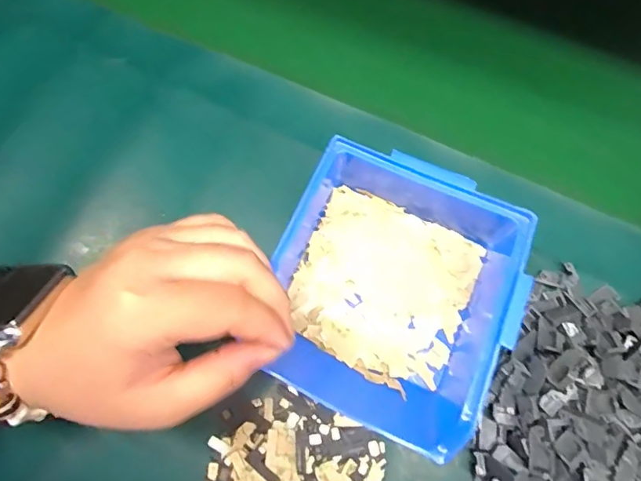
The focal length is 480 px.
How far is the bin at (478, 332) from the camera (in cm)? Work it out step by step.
Edge pixels: (458, 176), (339, 413)
Physical span ≈ 15.3 cm
Span in pixels = sqrt((458 - 339)^2 + (413 - 176)^2) = 265 px
Depth = focal length * physical span / span in pixels = 480 * 15.3 / 265 = 27.7 cm
